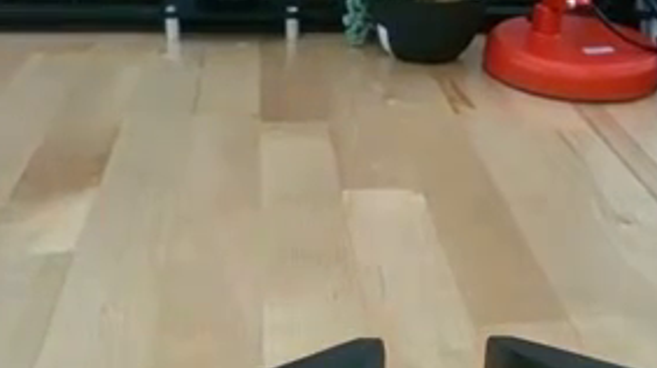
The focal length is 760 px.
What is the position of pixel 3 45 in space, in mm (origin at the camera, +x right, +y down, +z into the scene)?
(-268, -113, 650)

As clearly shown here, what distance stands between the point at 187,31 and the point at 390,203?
13.15 inches

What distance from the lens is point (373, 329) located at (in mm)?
323

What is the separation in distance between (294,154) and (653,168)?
0.224m

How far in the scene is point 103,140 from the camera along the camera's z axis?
19.22 inches

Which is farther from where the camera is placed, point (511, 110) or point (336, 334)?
point (511, 110)

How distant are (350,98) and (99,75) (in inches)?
7.62

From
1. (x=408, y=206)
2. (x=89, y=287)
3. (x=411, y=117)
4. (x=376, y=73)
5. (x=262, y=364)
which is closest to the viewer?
(x=262, y=364)

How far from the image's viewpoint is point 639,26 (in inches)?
25.12

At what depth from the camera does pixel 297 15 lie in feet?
2.230

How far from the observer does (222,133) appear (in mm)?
498

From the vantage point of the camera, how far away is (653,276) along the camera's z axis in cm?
35.9

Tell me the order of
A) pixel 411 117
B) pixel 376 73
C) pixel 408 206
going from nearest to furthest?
pixel 408 206
pixel 411 117
pixel 376 73

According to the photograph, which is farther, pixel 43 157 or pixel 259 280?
pixel 43 157

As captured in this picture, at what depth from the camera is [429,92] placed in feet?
1.866

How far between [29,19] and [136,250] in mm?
392

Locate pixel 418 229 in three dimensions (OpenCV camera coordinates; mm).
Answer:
(48, 24, 396)

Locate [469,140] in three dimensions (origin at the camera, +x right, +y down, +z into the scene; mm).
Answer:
(93, -28, 495)

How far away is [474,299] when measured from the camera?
0.344m

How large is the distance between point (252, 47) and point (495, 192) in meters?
0.292

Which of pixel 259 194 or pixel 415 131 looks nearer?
pixel 259 194

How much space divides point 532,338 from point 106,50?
458mm

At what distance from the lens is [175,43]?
2.156 feet
